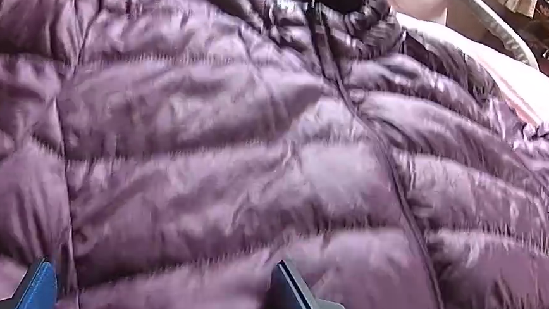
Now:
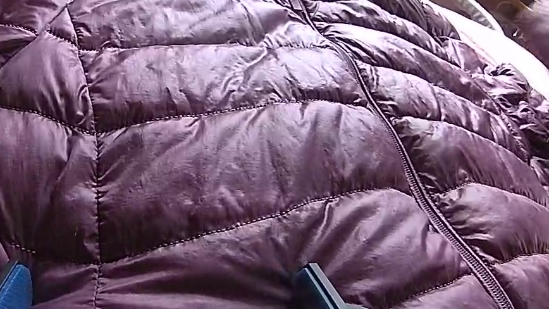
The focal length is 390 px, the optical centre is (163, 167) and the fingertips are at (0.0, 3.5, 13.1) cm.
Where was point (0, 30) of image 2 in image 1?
out of view
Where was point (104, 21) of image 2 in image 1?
[97, 122]
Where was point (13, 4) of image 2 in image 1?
out of view
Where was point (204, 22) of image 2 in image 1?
[218, 115]
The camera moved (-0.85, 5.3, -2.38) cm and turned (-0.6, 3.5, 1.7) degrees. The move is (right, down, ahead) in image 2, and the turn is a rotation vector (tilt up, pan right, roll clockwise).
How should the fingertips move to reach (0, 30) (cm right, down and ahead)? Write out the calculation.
Match in image 1: out of view, so can't triangulate
Depth by eye ≈ 15.9 cm
Right of the camera ≈ -7.4 cm
Down from the camera ≈ -6.2 cm
Offset = (right, down, depth) − fingertips = (-7.4, -6.2, 15.9) − (0.0, 3.5, 13.1) = (-7.4, -9.7, 2.8) cm
Between the fingers? no
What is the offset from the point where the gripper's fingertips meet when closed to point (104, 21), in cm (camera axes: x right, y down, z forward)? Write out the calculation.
Match in image 1: (97, 122)
Lens distortion: too large to triangulate
Depth by eye ≈ 18.5 cm
Right of the camera ≈ -3.0 cm
Down from the camera ≈ -7.4 cm
Offset = (right, down, depth) − fingertips = (-3.0, -7.4, 18.5) − (0.0, 3.5, 13.1) = (-3.0, -10.9, 5.4) cm
Between the fingers? no
